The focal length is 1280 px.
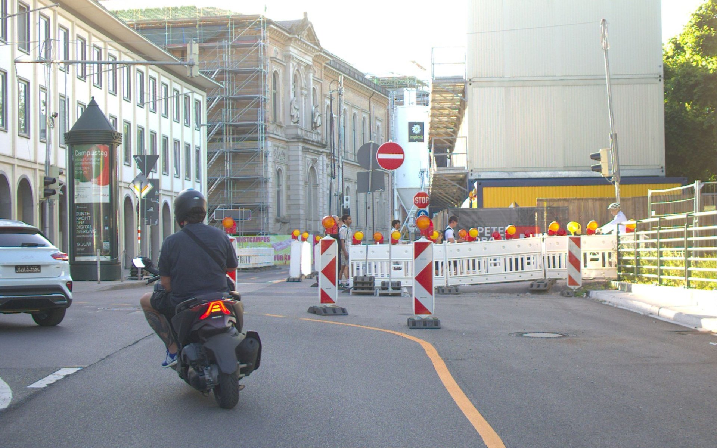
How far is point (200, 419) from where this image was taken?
9399 mm

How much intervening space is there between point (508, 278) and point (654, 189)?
34.1ft

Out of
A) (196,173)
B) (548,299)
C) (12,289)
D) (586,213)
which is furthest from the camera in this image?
(196,173)

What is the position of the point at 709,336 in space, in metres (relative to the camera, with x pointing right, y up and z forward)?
(4.48, -1.48, 16.24)

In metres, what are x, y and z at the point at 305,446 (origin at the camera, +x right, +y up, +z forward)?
(-0.33, -1.46, 8.30)

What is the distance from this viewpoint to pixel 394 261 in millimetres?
28077

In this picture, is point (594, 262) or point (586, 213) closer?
point (594, 262)

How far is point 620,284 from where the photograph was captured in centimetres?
2685

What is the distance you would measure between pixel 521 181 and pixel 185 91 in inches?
1567

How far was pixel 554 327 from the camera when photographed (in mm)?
17663

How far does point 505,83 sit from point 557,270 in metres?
13.0

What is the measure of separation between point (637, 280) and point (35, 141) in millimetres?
28446

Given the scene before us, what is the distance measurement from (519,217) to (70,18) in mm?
27162

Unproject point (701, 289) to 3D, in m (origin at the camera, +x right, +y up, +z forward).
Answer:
(5.71, -1.15, 21.13)

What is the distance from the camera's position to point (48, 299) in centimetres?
1648

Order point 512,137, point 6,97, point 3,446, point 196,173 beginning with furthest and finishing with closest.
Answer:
point 196,173 → point 6,97 → point 512,137 → point 3,446

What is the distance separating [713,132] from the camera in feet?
148

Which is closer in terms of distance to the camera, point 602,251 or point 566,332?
point 566,332

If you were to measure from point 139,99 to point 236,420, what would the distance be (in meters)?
56.1

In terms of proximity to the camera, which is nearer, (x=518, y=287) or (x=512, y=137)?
(x=518, y=287)

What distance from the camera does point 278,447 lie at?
325 inches

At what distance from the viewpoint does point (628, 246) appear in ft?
90.2

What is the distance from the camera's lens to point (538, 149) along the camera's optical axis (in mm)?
39625
